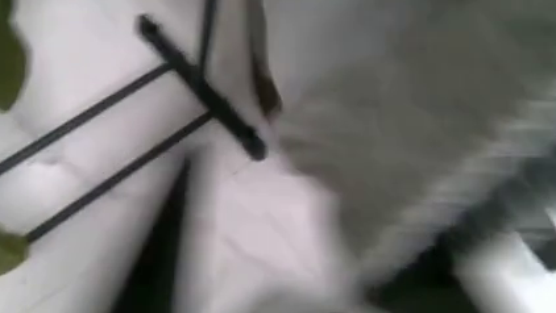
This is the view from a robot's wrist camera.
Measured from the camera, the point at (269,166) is 86 centimeters away.
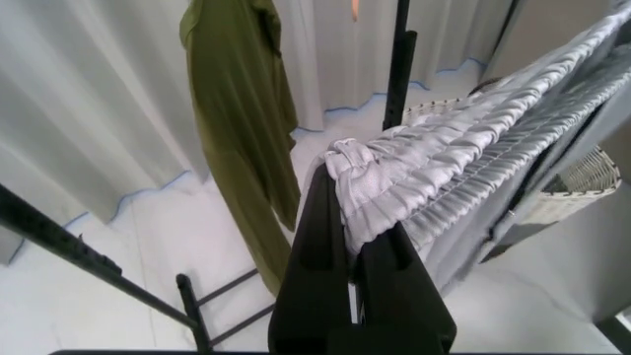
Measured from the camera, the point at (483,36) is 164 centimeters away.
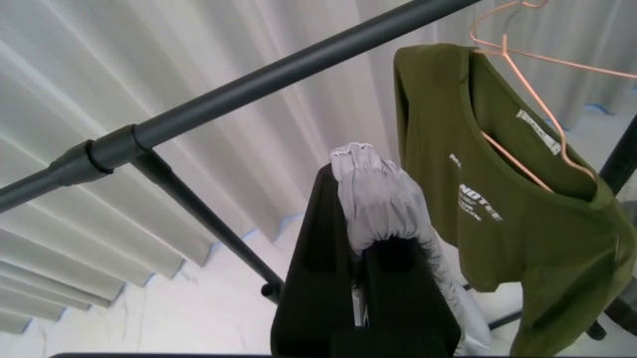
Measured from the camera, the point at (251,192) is 133 centimeters away.
